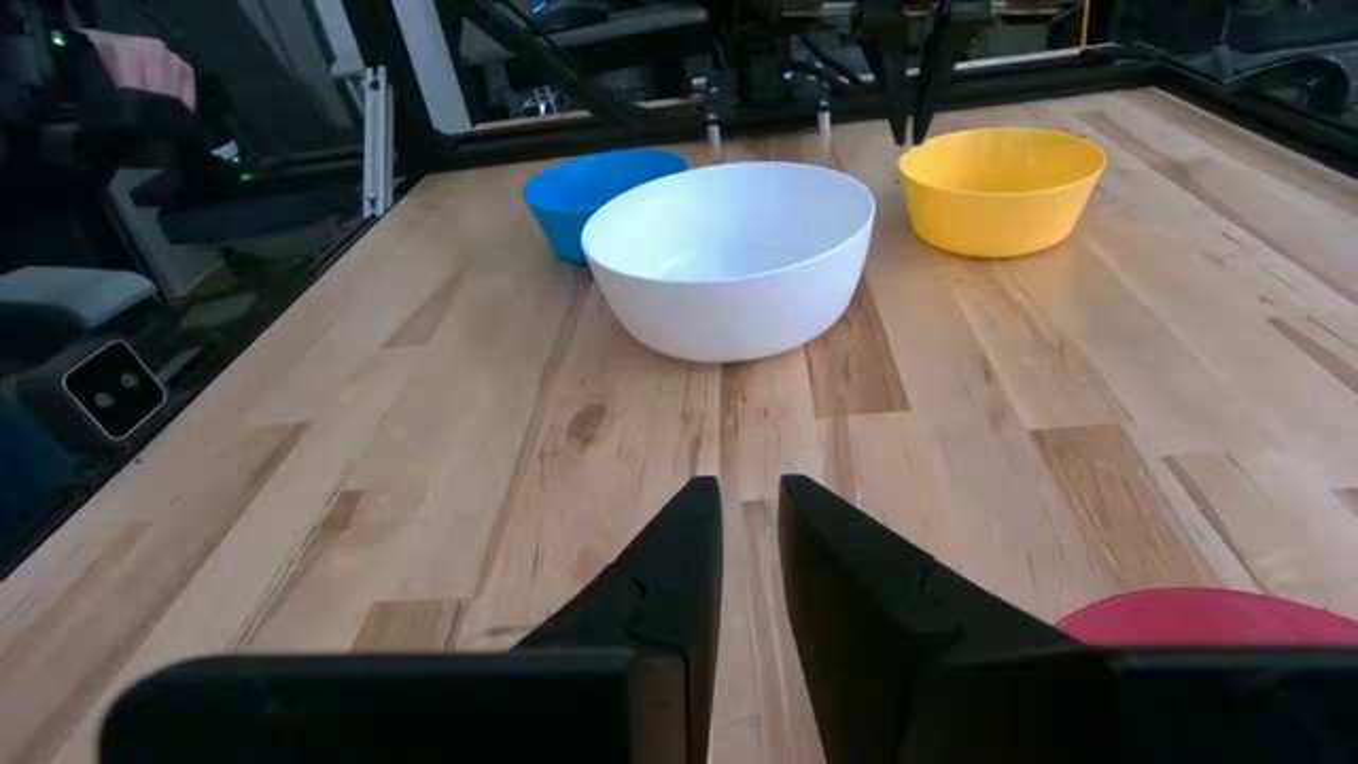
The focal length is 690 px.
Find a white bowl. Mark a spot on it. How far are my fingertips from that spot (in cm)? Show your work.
Where the fingertips would meet: at (752, 501), depth ~ 10.9 cm
White bowl: at (728, 245), depth ~ 43.7 cm
Ahead = object depth - fingertip depth = 43.7 - 10.9 = 32.8 cm
Right of the fingertips ~ 1.7 cm
Down from the fingertips ~ -10.7 cm
Straight-line distance = sqrt(ahead**2 + right**2 + down**2) = sqrt(32.8**2 + 1.7**2 + (-10.7)**2) = 34.5 cm
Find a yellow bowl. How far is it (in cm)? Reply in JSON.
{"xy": [1002, 219], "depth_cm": 38.6}
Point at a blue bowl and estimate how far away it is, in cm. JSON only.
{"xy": [573, 187], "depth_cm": 50.1}
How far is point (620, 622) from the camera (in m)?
0.06
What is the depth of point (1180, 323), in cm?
33.6
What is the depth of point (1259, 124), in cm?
52.0
